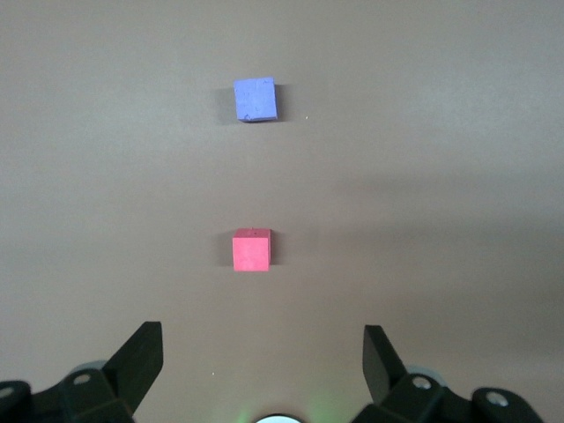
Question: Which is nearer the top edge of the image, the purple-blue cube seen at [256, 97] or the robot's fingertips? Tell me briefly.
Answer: The purple-blue cube seen at [256, 97] is closer to the top edge than the robot's fingertips.

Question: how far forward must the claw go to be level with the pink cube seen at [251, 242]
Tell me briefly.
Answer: Around 40.8cm forward.

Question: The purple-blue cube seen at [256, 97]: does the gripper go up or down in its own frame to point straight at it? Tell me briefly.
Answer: The gripper should go up.

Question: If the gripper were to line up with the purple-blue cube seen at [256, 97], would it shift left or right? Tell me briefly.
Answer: Left, as far as I can tell.

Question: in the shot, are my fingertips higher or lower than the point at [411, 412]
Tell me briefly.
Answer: In the shot, the fingertips appear higher than the point at [411, 412].

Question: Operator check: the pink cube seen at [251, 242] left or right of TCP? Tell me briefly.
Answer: Hmm, left.

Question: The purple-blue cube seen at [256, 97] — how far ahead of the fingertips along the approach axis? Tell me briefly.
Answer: Still 37.8cm.

